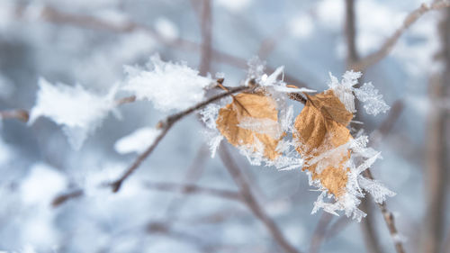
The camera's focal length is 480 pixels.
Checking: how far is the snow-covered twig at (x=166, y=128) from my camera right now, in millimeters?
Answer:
around 158 mm
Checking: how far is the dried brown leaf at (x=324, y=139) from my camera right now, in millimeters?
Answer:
around 169 mm
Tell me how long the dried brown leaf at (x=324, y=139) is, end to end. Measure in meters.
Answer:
around 0.035 m
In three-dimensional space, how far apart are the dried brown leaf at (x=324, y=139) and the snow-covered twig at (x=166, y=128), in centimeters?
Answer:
around 5.5 cm
